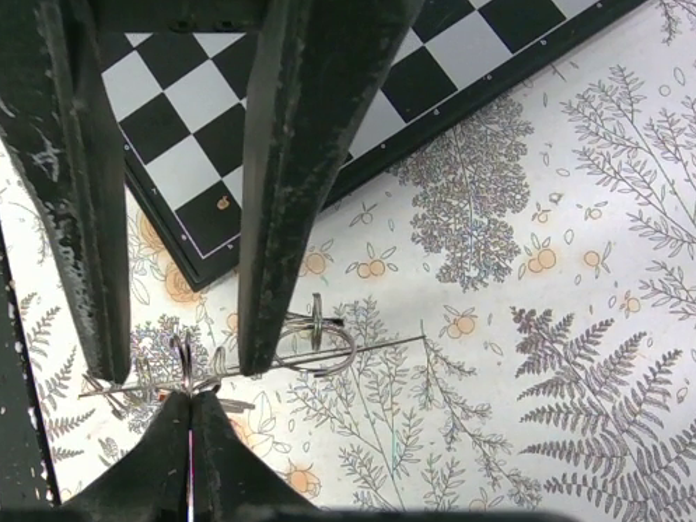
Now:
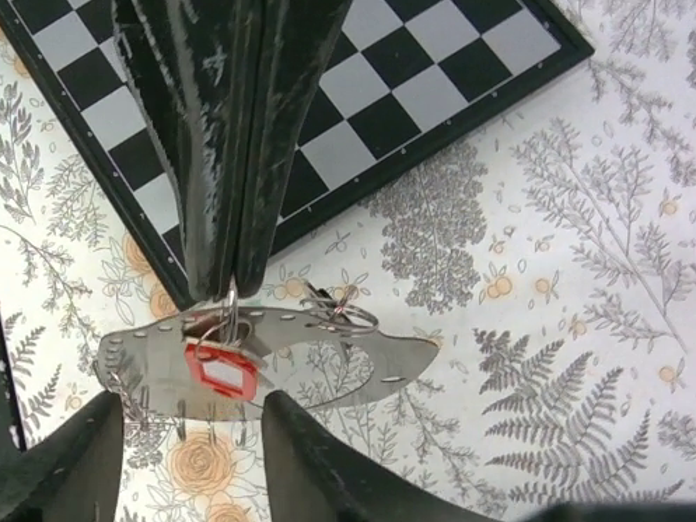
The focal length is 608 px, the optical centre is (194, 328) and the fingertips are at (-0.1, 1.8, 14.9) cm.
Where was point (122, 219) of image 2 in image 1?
[134, 194]
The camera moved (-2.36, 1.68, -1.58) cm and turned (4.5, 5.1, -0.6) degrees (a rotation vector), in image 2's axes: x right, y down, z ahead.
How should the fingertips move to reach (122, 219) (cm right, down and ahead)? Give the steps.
Match in image 1: (134, 194)
Lens distortion: small
Corrected for the turn = (134, 194) rotated by (-4.5, -5.1, 0.6) degrees = (81, 241)
Parallax in x = 81 - 122 = -41 px
Pixels from centre = 81 - 194 = -113 px
Depth = (focal length · move right - pixels from centre · move ahead) / parallax = (608 · (-2.36) - (-113) · (-1.58)) / (-41) = (-1434.88 - 178.54) / (-41) = -1613.42 / (-41) = 39.4 cm
Right of the camera = (x - centre x) · depth / focal length = (122 - 194) · 39.4 / 608 = -4.7 cm
Down from the camera = (y - centre y) · depth / focal length = (219 - 328) · 39.4 / 608 = -7.1 cm
From the fingertips = (right, down, depth) - fingertips = (-4.7, -7.1, 39.4) - (-0.1, 1.8, 14.9) = (-4.6, -8.9, 24.5) cm
Between the fingers? no
